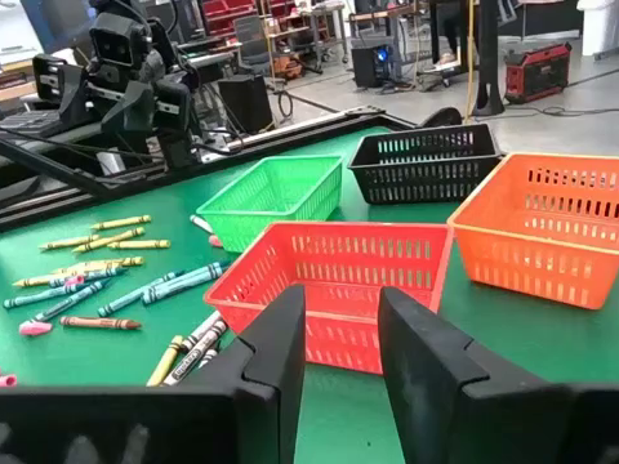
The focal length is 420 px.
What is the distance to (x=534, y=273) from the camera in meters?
0.324

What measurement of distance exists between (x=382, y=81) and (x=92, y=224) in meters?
3.423

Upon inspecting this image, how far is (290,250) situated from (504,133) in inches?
100.11

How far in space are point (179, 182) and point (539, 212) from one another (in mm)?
598

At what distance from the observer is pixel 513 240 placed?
31.2 centimetres

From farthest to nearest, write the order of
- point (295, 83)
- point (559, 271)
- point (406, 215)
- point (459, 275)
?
point (295, 83) > point (406, 215) > point (459, 275) > point (559, 271)

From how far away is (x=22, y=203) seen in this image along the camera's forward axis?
79.6cm

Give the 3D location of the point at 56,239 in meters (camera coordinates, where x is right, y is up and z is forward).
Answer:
(-0.398, -0.011, 0.640)

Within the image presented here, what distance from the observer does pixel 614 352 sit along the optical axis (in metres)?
0.281

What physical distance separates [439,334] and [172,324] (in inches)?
14.70

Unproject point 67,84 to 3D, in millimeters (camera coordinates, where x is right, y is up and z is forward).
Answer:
(-281, 172, 474)

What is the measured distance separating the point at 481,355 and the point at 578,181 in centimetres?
41.6

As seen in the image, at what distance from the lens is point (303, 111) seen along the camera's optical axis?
339.4 cm

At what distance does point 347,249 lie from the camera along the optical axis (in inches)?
14.67

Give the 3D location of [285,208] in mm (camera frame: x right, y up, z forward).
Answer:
(-35, 34, 601)

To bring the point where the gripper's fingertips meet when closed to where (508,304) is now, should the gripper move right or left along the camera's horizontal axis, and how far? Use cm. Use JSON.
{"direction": "right", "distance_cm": 15.1}

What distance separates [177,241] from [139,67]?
0.227 metres

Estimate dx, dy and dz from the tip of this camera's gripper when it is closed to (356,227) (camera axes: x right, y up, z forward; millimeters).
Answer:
(32, 23, 248)

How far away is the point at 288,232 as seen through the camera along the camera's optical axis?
1.268 feet

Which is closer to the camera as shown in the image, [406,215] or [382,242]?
[382,242]

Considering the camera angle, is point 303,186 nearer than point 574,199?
No

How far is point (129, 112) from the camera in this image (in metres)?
0.494

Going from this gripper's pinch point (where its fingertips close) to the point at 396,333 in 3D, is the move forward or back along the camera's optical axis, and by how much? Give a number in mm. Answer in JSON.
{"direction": "back", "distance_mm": 25}

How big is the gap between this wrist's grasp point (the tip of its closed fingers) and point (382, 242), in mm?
252

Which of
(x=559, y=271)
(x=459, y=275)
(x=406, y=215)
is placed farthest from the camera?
(x=406, y=215)

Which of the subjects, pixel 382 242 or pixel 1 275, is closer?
pixel 382 242

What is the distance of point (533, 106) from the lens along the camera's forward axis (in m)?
2.866
